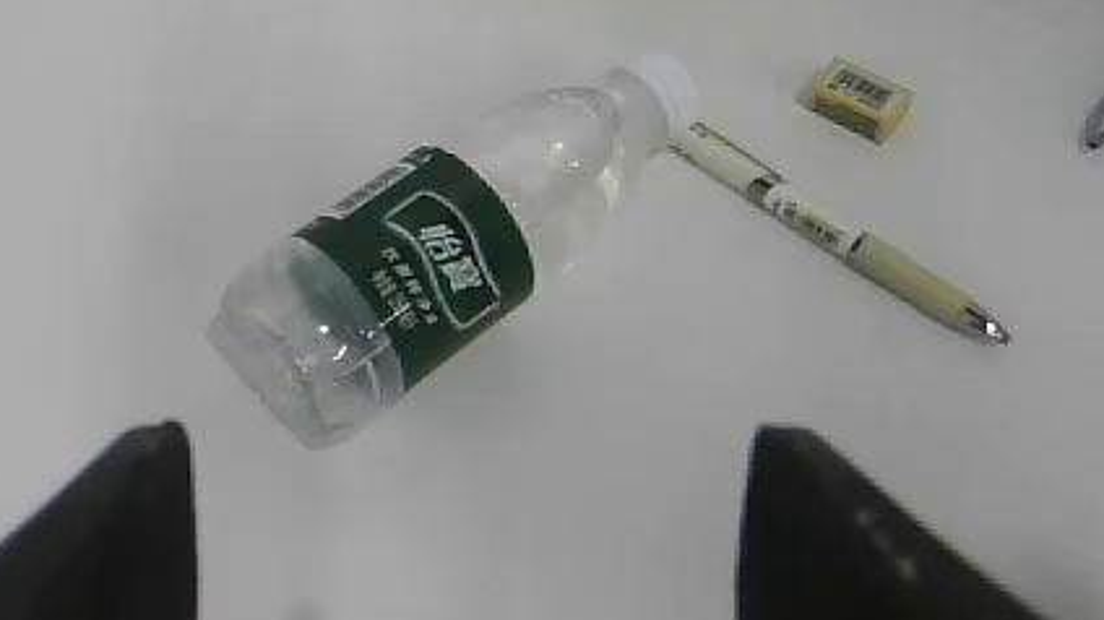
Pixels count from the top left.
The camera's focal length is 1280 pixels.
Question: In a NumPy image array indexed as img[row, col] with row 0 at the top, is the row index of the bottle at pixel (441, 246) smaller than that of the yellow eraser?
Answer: No

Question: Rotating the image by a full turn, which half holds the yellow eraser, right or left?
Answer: Right

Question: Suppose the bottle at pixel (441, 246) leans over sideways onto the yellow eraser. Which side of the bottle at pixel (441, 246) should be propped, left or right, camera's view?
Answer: Right

